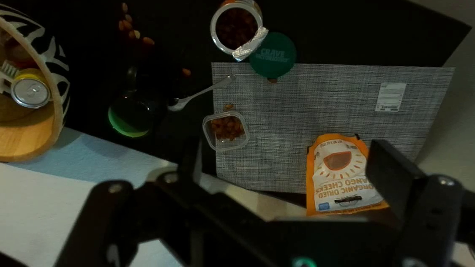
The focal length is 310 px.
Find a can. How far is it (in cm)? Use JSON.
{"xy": [30, 91], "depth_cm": 49.1}
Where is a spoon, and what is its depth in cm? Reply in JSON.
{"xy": [182, 101], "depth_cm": 64.8}
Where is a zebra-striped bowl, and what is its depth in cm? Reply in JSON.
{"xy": [4, 132], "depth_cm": 60.8}
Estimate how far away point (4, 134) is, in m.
0.605
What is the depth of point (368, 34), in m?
0.540
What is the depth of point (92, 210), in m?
0.096
